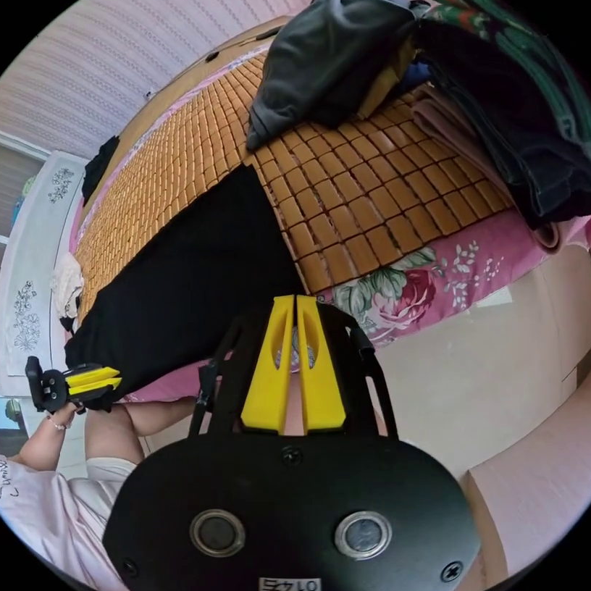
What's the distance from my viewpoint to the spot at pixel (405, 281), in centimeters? 17
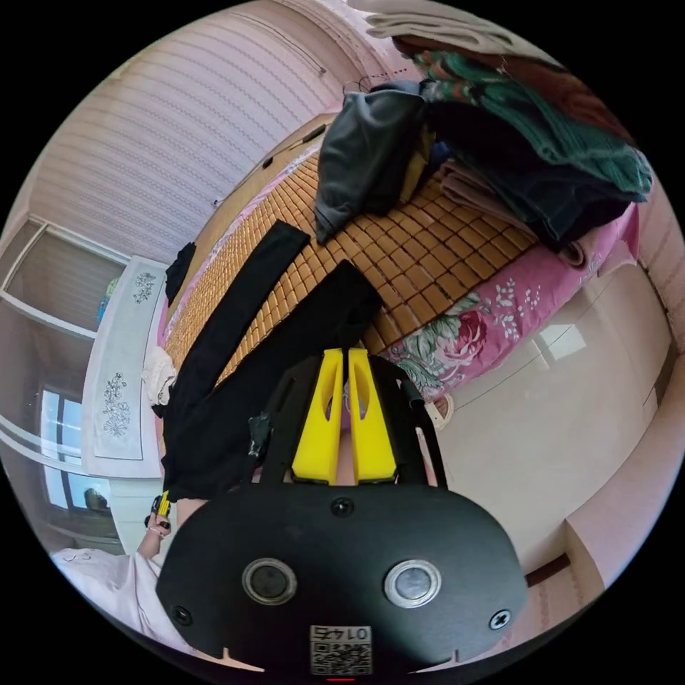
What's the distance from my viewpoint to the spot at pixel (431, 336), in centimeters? 22
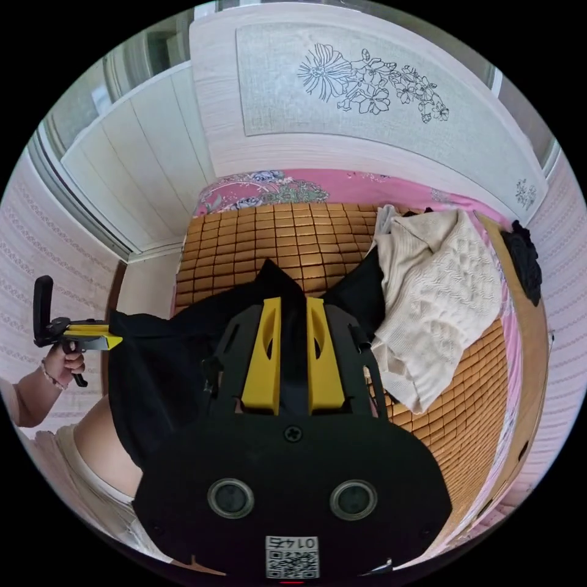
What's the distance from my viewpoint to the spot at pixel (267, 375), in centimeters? 7
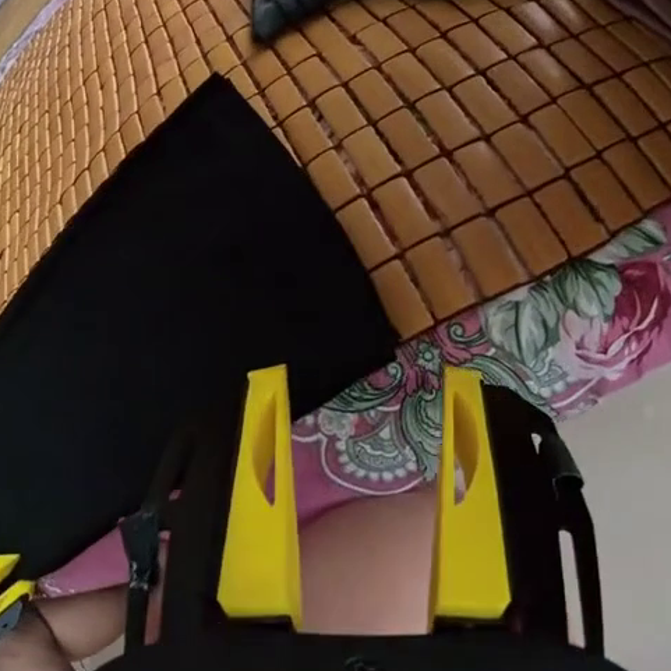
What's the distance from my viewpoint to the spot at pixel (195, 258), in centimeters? 23
